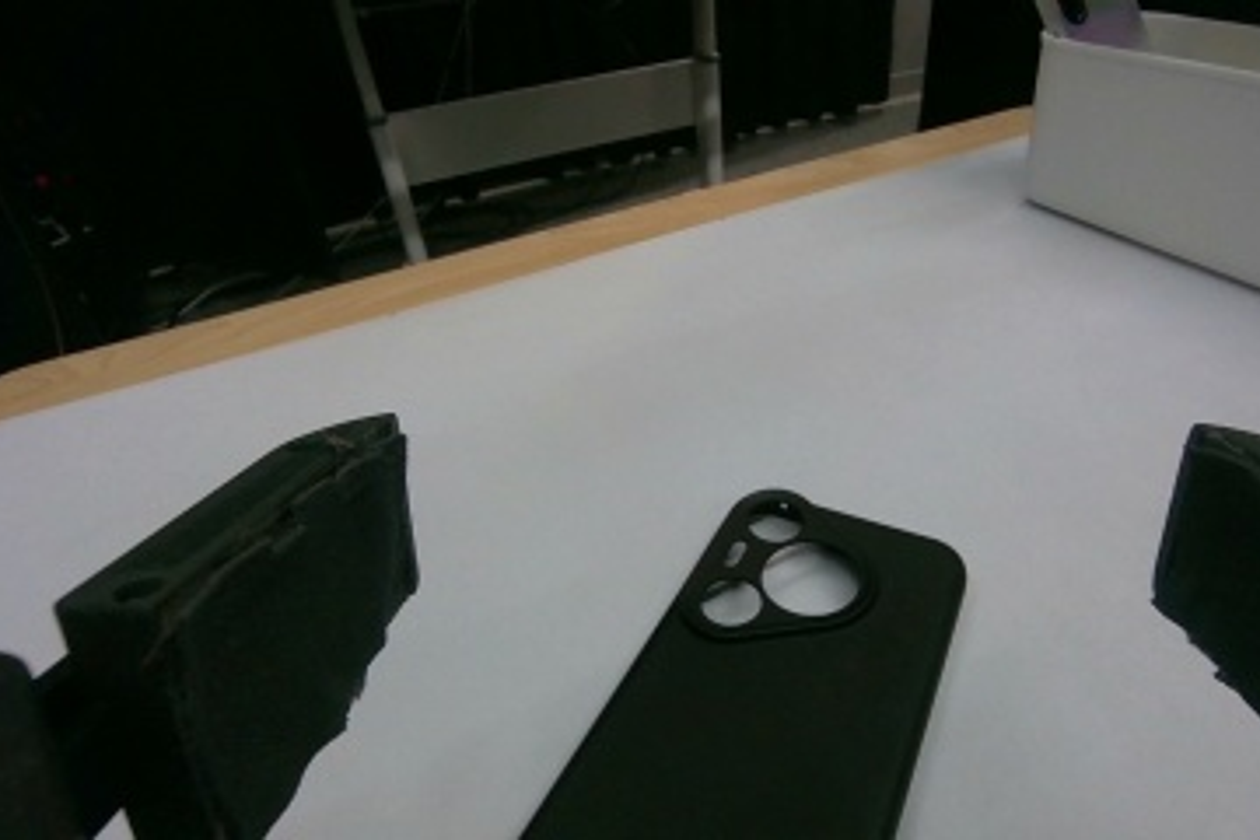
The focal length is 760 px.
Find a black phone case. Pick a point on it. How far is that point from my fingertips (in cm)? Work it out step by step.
Where the fingertips would meet: pixel (778, 471), depth ≈ 11.4 cm
Black phone case: pixel (754, 743), depth ≈ 18.7 cm
Ahead = object depth - fingertip depth = 18.7 - 11.4 = 7.3 cm
Right of the fingertips ≈ 0.0 cm
Down from the fingertips ≈ 7.2 cm
Distance = √(ahead² + right² + down²) = √(7.3² + 0.0² + 7.2²) = 10.3 cm
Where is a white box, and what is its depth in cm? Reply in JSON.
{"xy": [1247, 145], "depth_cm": 34.7}
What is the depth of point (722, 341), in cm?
35.6
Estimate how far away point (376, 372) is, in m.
0.345
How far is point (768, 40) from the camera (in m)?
2.338
